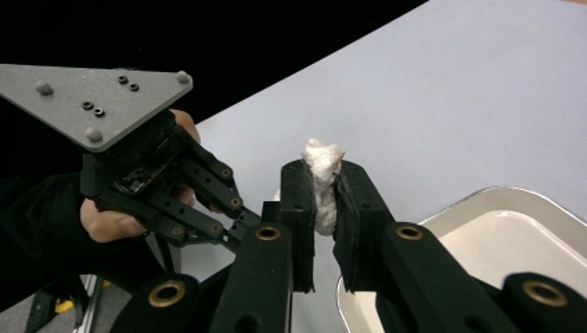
The distance separating the point at column 129, row 172 and the cotton ball @ column 321, row 183 is roughly 129 mm.
Of the two, the point at column 578, row 125 and the cotton ball @ column 321, row 183, the farther is the point at column 578, row 125.
The range offset of the point at column 359, row 89 beyond the point at column 128, row 115 is 239 mm.
Seen from the camera, the point at column 262, row 164 lies at a depth of 352 mm.
Judging by eye, the point at column 561, row 228 is 183 mm from the camera.
Going straight from the point at column 277, row 235 to the point at column 578, row 125 covers 284 mm.
